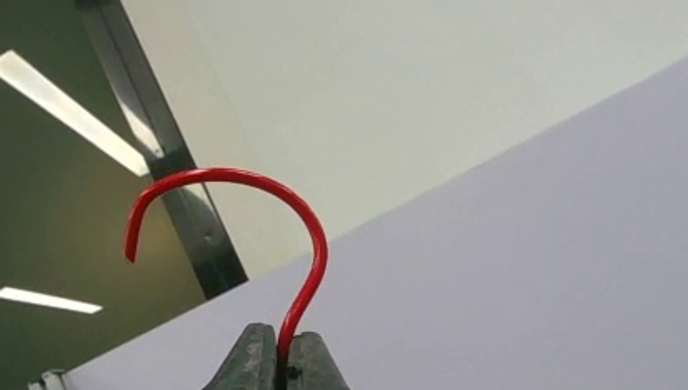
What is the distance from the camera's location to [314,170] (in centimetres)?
87.6

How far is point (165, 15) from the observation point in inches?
37.92

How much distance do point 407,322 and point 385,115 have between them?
10.41 inches

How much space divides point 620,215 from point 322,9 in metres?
0.44

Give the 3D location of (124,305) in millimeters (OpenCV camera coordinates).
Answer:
(-288, 145, 915)

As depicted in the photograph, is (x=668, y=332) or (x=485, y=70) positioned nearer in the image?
(x=668, y=332)

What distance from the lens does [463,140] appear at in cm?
85.5

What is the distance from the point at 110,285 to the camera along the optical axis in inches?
36.41

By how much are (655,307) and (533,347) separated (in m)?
0.12

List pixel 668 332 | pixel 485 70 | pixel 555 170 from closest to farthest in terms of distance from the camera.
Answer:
1. pixel 668 332
2. pixel 555 170
3. pixel 485 70

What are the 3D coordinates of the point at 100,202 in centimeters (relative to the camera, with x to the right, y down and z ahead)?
(-32.7, 1.0, 94.7)

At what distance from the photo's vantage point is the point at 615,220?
2.399 ft

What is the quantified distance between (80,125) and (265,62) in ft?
0.90

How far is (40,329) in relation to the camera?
3.092ft

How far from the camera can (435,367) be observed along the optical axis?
0.72 metres

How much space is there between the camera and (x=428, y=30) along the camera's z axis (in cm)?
89.4

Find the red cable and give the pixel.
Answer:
(305,290)

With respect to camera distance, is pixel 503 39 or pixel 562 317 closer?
pixel 562 317
